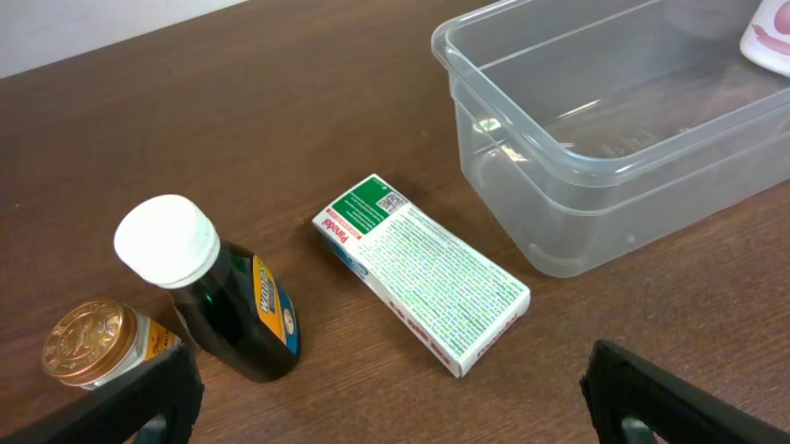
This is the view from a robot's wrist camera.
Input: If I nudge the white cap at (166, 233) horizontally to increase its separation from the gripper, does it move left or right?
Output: left
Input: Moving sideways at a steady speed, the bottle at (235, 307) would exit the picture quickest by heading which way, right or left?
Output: left
